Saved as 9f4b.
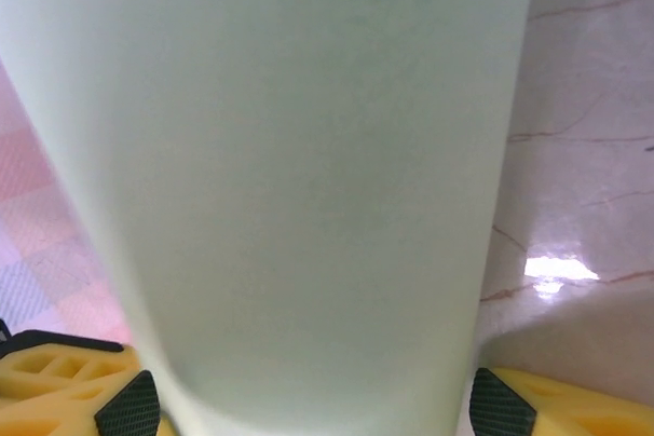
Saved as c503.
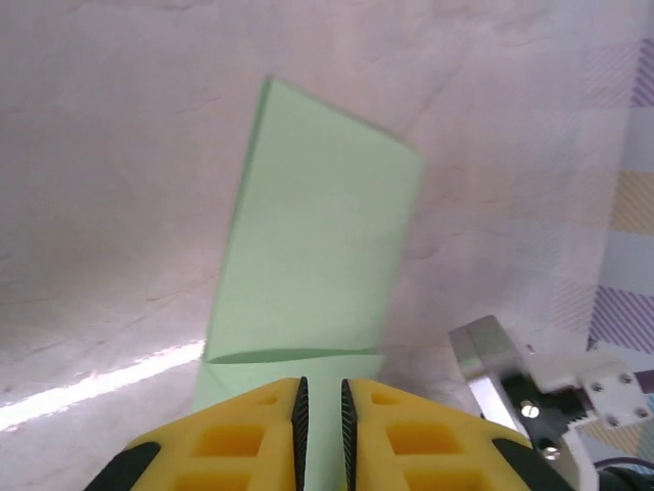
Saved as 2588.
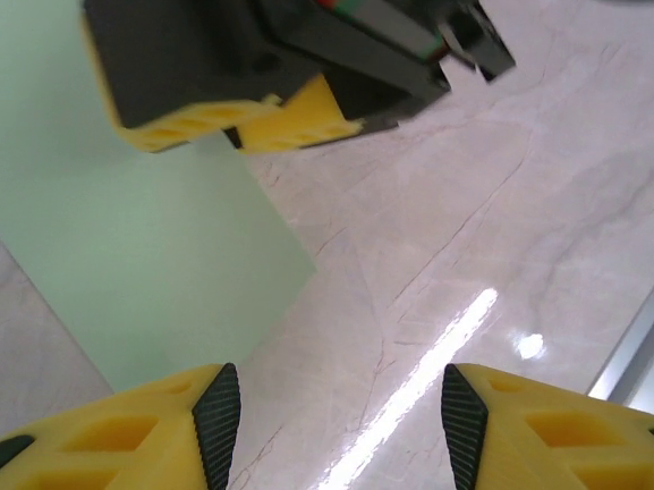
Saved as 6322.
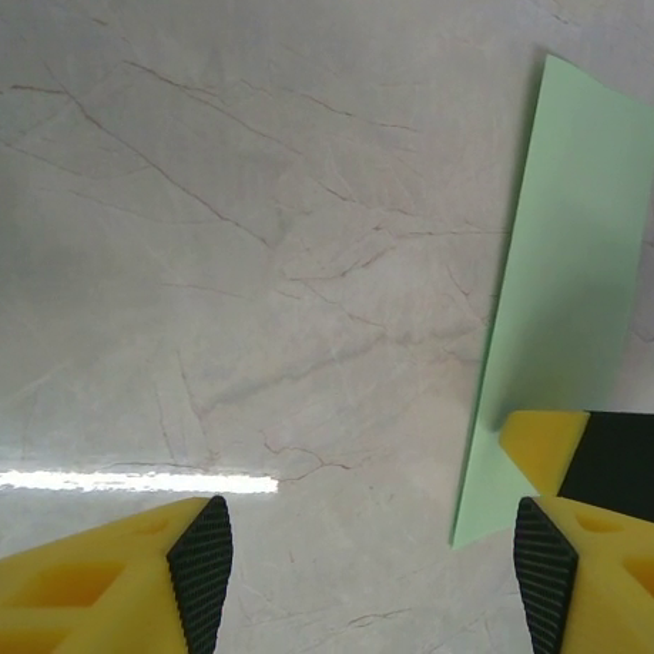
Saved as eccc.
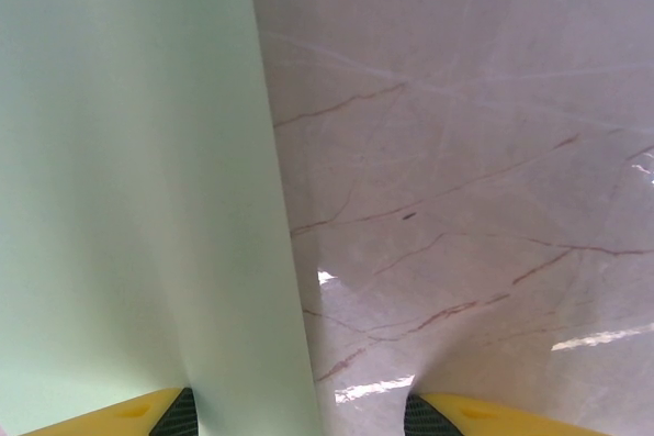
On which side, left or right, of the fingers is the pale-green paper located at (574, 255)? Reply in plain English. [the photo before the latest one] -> Right, judging by the image.
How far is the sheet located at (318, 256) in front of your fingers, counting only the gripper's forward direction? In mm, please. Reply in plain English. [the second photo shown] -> That'd be 82 mm.
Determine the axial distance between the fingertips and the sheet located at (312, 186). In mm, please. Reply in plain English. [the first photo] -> Roughly 5 mm ahead of the tips.
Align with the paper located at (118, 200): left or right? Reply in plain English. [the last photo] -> Looks like left.
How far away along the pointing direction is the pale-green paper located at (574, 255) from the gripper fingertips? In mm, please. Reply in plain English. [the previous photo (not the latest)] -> Estimated 162 mm.
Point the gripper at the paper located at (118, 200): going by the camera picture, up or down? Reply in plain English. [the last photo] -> The gripper should go up.
